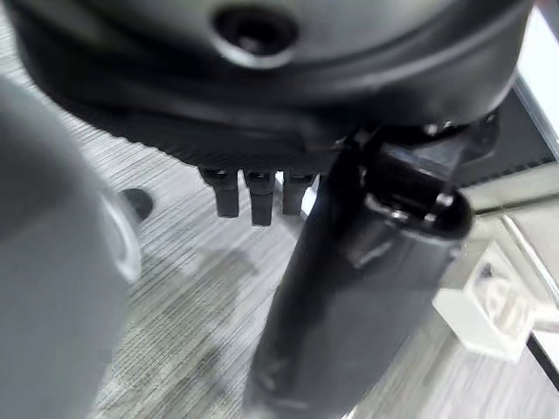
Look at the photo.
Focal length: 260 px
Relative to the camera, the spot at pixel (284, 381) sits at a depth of 84 millimetres.
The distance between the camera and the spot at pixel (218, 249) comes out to 553 millimetres.
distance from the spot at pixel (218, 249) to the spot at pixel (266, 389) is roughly 485 millimetres
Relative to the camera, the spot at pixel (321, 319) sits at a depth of 70 millimetres.
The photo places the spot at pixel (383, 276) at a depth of 60 millimetres.
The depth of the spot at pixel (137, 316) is 470 millimetres.
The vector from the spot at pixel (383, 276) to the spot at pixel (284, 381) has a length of 50 millimetres.
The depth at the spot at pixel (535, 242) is 565 millimetres.
